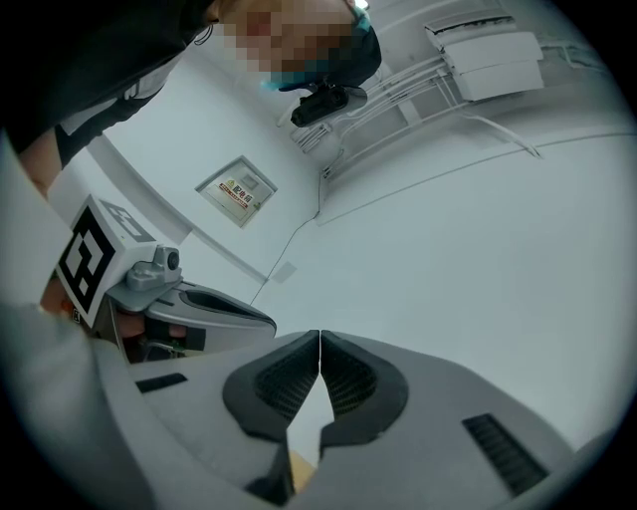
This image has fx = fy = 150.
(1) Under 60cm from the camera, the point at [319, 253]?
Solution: No.
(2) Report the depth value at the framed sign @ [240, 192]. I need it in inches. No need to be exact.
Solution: 45in.
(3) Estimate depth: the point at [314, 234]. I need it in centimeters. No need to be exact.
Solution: 138cm.
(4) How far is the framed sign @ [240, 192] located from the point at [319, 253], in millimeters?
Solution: 858mm.
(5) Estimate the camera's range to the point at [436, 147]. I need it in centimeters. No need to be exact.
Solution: 88cm.
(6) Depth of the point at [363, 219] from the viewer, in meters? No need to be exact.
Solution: 0.98m.
